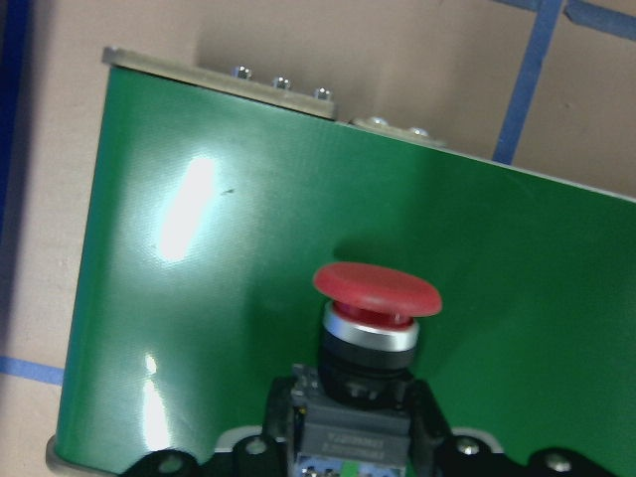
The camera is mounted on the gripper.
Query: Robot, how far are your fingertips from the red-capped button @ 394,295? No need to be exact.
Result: The Euclidean distance from the gripper fingertips to the red-capped button @ 394,295 is 2 in.
